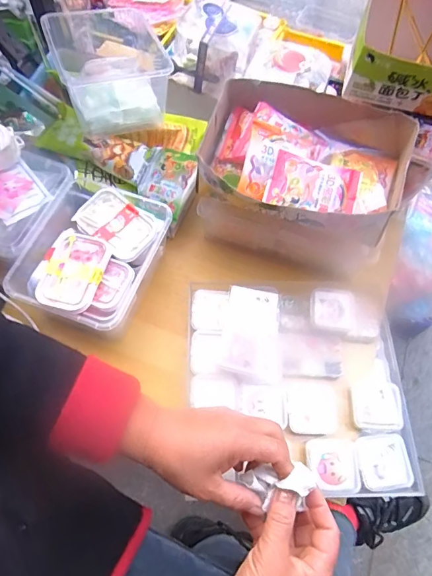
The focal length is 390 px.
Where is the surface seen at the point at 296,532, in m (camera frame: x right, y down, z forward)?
(0.073, 0.219, 0.353)

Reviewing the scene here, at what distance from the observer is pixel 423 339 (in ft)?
3.500

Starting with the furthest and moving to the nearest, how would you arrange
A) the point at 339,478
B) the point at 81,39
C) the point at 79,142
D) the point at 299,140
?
the point at 81,39
the point at 79,142
the point at 299,140
the point at 339,478

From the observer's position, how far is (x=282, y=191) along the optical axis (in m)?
0.446

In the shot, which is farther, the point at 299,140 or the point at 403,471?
the point at 299,140

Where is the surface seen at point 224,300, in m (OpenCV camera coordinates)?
(0.010, 0.015, 0.496)

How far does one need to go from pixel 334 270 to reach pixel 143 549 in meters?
0.396

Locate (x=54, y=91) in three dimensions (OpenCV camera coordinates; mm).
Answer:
(-253, -308, 618)

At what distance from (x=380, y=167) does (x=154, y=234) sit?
0.282m

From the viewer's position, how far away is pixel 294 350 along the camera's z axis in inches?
19.00

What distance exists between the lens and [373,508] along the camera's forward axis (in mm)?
619

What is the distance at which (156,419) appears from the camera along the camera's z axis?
33.1 centimetres

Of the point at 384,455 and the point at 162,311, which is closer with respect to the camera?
the point at 384,455

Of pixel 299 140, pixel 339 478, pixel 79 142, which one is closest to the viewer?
pixel 339 478

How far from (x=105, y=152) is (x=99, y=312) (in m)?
0.230

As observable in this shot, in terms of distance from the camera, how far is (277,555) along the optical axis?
0.300 m

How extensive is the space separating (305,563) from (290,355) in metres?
0.215

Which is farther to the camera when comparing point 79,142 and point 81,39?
point 81,39

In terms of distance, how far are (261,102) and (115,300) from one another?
0.295 metres

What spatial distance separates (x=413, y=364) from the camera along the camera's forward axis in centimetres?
103.4

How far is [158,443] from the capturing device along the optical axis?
317mm

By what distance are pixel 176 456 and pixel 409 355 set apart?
911mm

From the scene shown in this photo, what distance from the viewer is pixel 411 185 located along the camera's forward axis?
54.7cm
